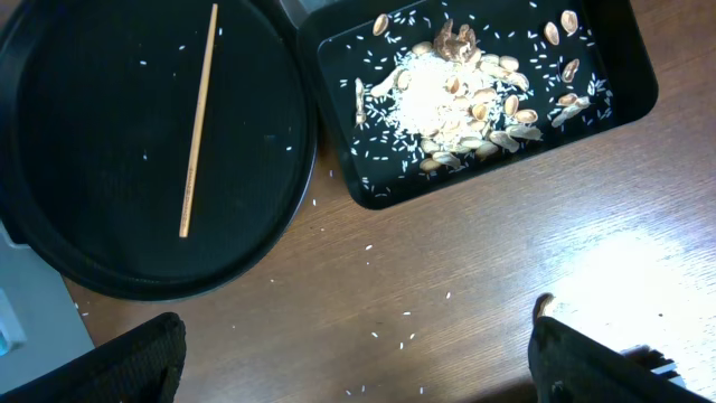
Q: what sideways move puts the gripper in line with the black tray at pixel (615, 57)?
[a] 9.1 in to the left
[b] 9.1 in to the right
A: [b] 9.1 in to the right
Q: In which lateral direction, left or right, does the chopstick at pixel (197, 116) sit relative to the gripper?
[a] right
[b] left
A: [b] left
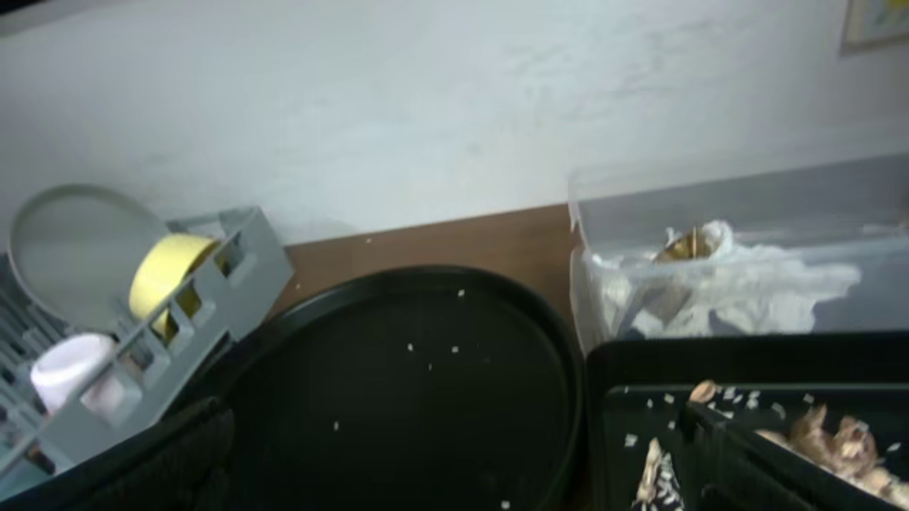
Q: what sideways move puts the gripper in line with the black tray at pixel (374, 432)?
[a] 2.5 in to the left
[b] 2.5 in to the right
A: [a] 2.5 in to the left
